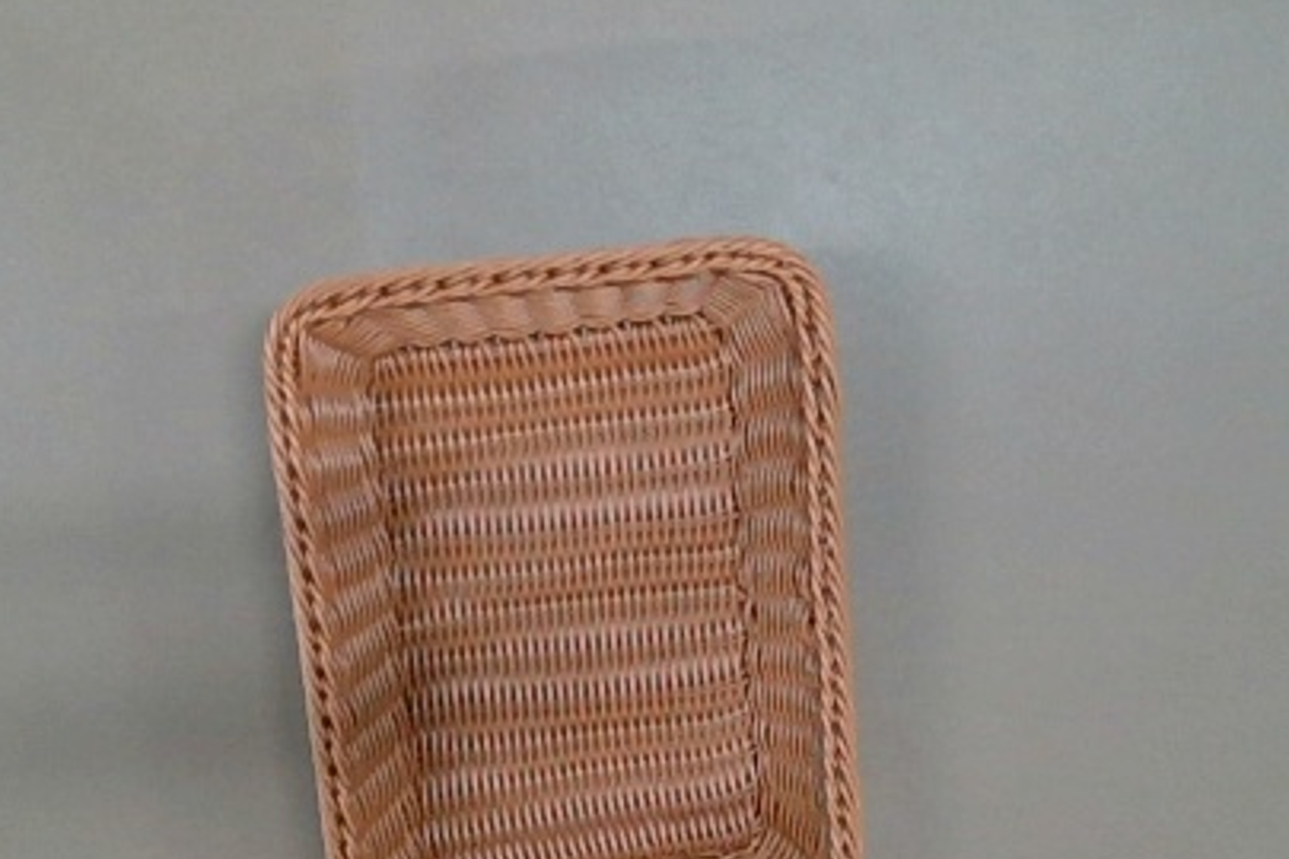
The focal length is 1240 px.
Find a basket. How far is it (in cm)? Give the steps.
Position in the image: (561, 466)
Edge pixels: (303, 652), (844, 597)
Size in pixels = √((844 - 303)² + (652 - 597)²) = 544 px
Real size ≈ 24.4 cm
Distance = focal length × real size / size in pixels = 1240 × 24.4 / 544 = 55.6 cm
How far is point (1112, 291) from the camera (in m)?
0.588
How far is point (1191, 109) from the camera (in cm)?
57.4
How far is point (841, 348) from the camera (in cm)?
59.2
